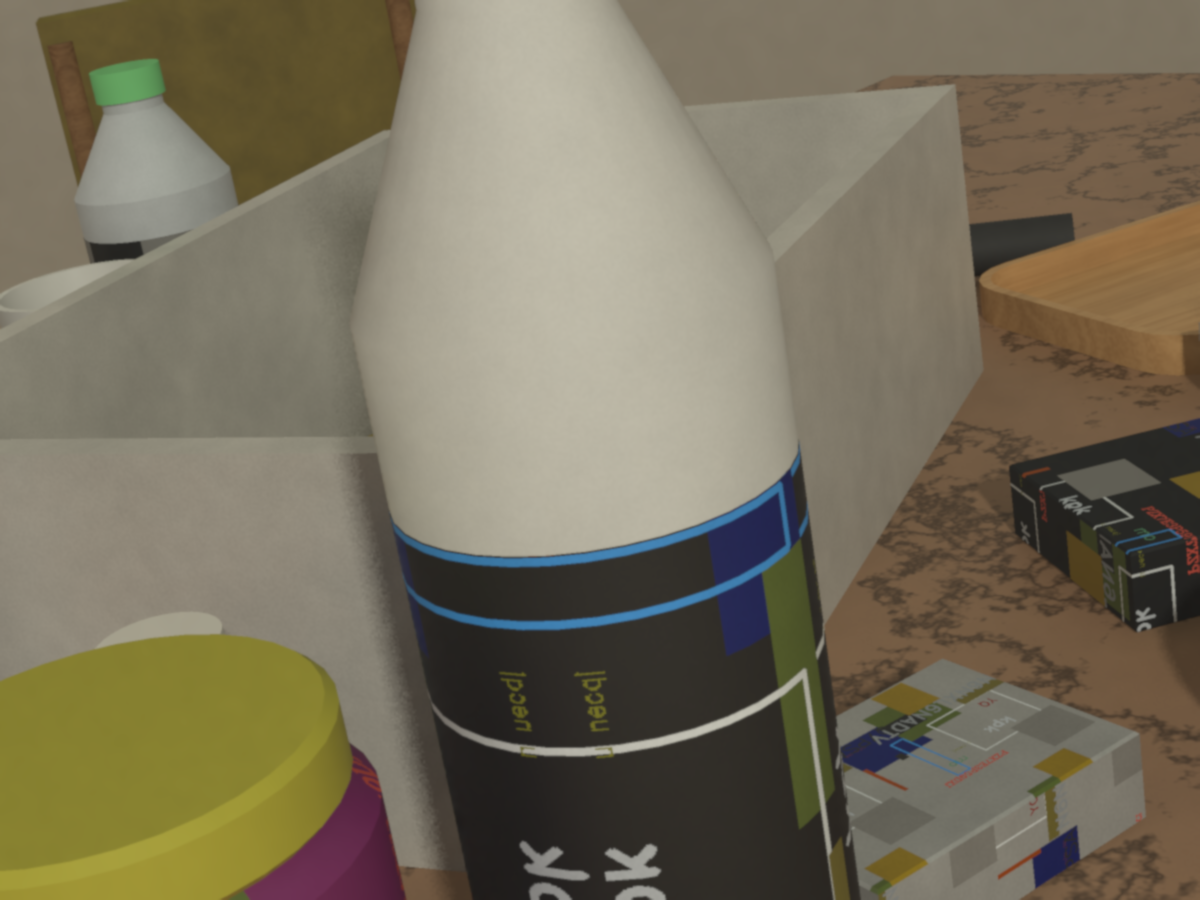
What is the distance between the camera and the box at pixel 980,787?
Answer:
47.5 centimeters
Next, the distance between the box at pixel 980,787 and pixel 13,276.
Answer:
331.7 centimeters
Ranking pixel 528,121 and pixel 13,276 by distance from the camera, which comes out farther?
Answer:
Pixel 13,276
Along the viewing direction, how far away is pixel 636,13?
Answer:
372.2 centimeters
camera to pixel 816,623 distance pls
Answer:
36.3 centimeters
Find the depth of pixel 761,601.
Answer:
34.4 centimeters
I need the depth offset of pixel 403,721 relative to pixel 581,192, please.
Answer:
19.4 centimeters
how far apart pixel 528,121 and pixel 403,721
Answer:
23.3 centimeters
